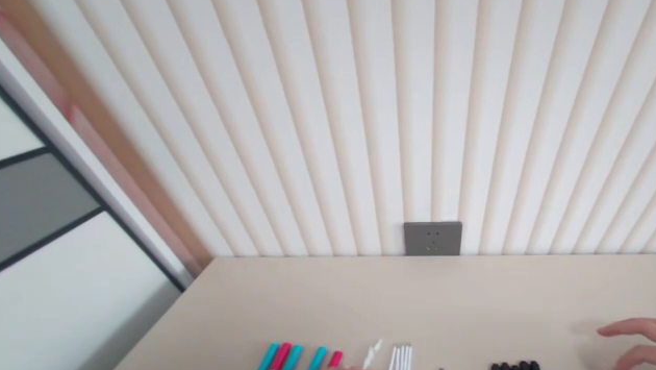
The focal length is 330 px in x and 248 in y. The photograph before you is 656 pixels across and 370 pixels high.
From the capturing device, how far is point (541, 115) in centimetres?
85.3

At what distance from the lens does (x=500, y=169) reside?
973 mm

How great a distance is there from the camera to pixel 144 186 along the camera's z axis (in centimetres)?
52.3

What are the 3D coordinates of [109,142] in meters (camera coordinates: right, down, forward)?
(-0.241, -0.061, 0.481)

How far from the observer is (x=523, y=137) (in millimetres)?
904

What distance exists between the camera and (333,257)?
55.0 centimetres

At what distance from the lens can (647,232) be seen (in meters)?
0.40

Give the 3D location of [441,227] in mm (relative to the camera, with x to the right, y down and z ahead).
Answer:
(166, 84, 464)

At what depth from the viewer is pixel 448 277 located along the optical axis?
0.45 m

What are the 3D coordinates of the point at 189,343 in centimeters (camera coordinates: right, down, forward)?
(-15.4, 24.3, 42.2)

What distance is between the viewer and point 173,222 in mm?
566

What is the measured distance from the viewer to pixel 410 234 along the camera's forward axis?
0.49m
